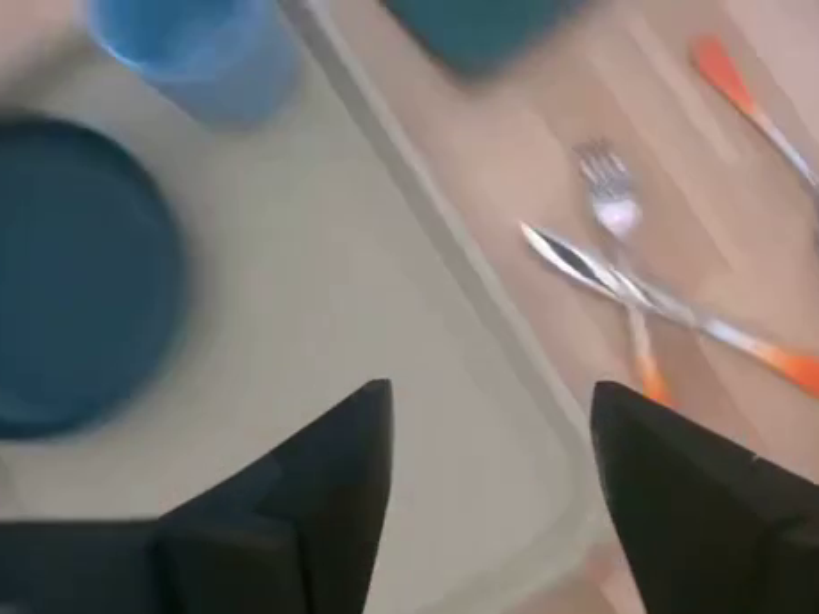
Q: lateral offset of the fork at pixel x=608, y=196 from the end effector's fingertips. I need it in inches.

3.8 in right

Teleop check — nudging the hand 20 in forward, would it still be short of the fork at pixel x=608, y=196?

no

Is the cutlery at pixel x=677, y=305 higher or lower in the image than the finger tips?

higher

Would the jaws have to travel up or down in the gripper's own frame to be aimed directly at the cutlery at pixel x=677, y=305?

down

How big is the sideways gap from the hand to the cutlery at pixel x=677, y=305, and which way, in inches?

5.5 in right

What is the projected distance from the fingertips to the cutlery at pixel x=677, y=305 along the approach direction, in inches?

9.7 in

